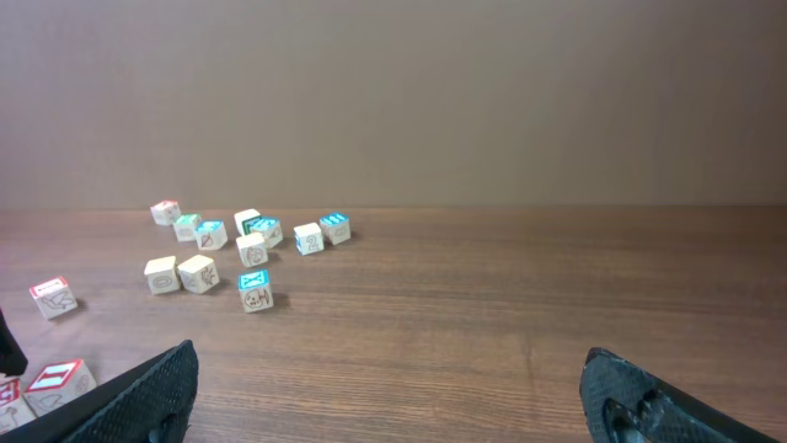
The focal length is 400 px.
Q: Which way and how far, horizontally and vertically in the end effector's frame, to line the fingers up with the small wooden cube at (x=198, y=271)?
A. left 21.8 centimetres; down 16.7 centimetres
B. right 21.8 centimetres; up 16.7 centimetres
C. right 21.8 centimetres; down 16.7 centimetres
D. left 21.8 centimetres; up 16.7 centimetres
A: A.
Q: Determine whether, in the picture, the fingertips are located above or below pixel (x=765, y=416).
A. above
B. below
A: A.
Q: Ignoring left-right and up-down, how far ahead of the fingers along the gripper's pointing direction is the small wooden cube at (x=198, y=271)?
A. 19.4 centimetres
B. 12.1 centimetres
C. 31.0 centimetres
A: C.
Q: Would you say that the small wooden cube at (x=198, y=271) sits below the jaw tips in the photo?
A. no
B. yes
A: A.
